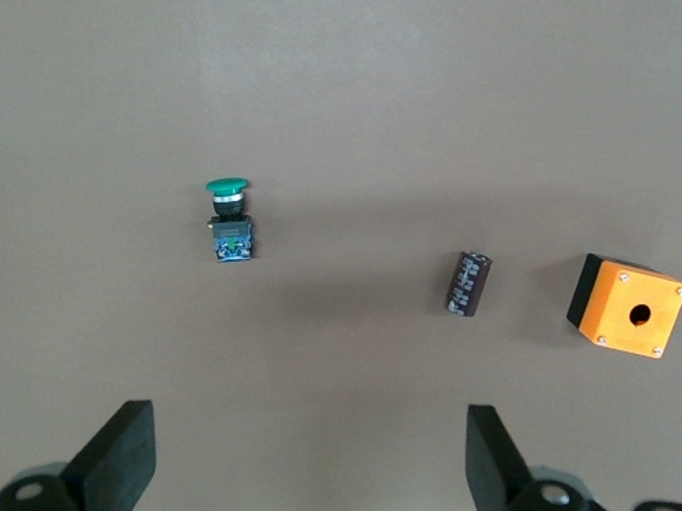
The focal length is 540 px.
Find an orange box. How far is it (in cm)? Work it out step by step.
Location: (627, 303)
Endpoints: (612, 348), (639, 267)
Size in pixels = √((639 - 612)² + (348 - 267)²) = 85 px
True size ≈ 8.2 cm
Depth = focal length × true size / size in pixels = 540 × 8.2 / 85 = 52.1 cm
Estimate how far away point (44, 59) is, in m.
0.502
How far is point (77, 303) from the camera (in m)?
0.553
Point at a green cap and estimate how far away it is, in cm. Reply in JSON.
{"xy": [226, 186], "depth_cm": 50.0}
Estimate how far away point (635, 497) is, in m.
0.623
